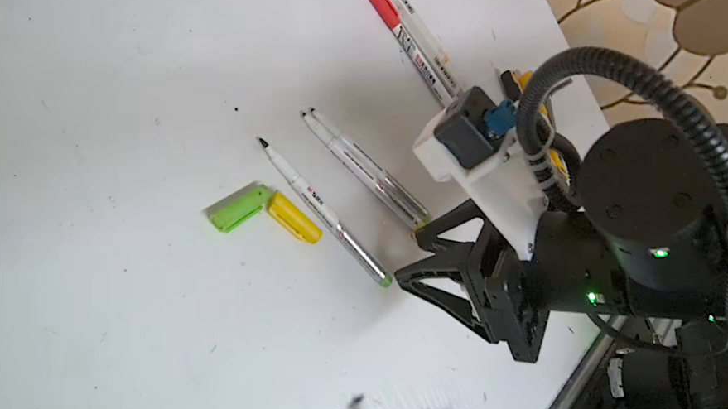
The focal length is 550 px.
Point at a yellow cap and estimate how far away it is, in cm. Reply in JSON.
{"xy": [281, 207], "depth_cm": 36.7}
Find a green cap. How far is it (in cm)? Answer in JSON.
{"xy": [231, 210], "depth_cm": 34.3}
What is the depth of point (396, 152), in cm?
46.8
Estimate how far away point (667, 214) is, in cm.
22.9
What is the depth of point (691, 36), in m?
0.73
